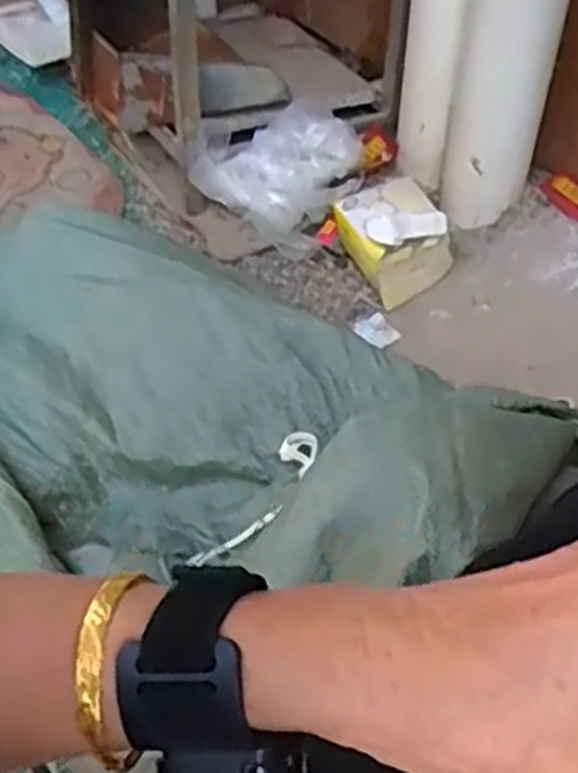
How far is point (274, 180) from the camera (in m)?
1.121
